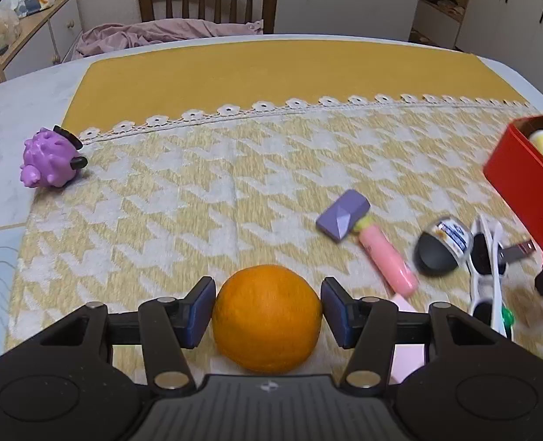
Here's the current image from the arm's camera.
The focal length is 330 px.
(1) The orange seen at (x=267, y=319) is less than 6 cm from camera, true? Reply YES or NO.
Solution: NO
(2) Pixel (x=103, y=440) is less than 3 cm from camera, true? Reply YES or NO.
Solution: NO
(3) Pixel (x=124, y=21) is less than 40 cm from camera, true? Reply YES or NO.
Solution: NO
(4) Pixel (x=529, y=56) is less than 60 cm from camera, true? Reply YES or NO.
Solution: NO
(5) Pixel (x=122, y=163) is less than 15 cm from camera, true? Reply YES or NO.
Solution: NO
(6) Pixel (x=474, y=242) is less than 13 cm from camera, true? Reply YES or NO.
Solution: NO
